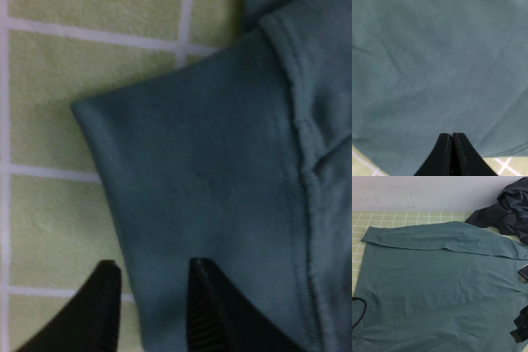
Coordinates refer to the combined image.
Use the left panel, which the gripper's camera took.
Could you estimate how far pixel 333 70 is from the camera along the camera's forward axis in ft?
0.426

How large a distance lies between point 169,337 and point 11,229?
6.5 cm

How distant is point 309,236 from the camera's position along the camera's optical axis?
142mm

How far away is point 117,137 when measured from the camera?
130 mm

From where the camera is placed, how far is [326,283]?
0.492 ft

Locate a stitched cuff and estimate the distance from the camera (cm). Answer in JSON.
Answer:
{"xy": [183, 161], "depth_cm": 13.3}

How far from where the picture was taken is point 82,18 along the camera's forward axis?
121 millimetres

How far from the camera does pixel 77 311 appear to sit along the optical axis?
8.6 centimetres

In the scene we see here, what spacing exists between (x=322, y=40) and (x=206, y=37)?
0.032 meters

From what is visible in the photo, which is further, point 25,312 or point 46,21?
point 25,312

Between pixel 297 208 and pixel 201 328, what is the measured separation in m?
0.063

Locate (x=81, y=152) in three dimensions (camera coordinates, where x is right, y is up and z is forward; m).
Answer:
(-0.029, 0.007, 0.132)

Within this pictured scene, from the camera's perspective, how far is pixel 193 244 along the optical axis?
0.141 meters

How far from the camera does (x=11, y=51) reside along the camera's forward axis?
4.77 inches

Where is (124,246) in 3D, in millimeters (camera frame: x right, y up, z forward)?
(-16, -22, 139)

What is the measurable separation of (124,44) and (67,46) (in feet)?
0.053
